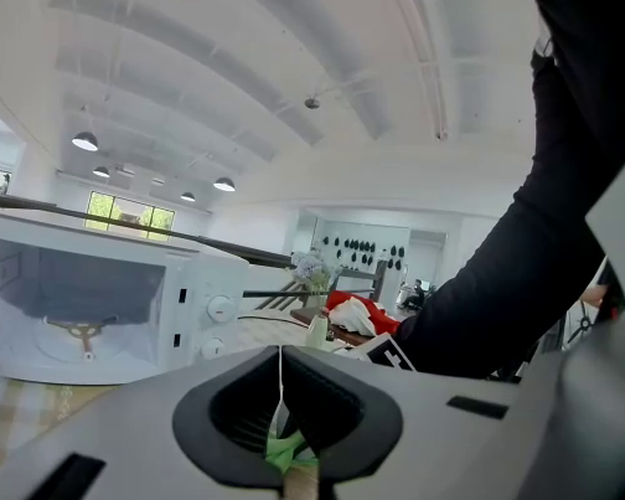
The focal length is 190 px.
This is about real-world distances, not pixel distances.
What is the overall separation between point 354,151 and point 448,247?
2.875 meters

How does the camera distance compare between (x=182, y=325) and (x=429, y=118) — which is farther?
(x=429, y=118)

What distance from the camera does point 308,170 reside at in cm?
408.0

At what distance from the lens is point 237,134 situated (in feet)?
11.837

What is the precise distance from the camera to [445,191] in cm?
268.7

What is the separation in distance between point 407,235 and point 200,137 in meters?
5.510

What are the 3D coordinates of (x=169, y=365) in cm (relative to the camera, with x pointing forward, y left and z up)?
(22.1, 22.9, -19.2)

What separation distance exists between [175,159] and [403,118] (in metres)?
5.568

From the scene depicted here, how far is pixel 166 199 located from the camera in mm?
4654

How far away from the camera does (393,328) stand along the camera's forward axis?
838 millimetres

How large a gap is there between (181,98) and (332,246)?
16.778 ft

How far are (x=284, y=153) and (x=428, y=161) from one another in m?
3.263

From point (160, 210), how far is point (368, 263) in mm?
6386

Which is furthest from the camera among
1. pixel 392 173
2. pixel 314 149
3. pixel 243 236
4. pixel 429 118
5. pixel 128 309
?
pixel 243 236

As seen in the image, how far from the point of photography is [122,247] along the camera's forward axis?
0.165 metres

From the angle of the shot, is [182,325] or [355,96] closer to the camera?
[182,325]

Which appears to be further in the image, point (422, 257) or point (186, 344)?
point (422, 257)

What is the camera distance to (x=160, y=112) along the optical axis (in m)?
2.587

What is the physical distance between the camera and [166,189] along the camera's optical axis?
180.96 inches

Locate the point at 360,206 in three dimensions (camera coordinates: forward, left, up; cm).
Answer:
(349.6, -90.0, 80.9)

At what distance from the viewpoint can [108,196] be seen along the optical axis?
349.7 centimetres

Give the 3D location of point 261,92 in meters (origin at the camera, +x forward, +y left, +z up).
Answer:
(2.615, 0.773, 2.735)

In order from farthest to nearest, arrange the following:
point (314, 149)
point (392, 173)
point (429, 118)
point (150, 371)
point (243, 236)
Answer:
1. point (243, 236)
2. point (314, 149)
3. point (392, 173)
4. point (429, 118)
5. point (150, 371)
